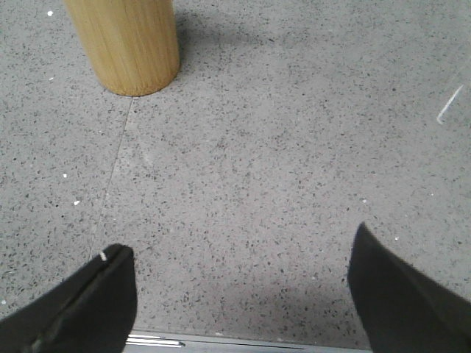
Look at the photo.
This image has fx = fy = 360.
To center the cylinder at (128, 36) on the tool axis, the gripper moves 8.3 cm left and 6.7 cm up.
The approach depth from the fingertips to the cylinder at (128, 36) is about 19.2 cm.
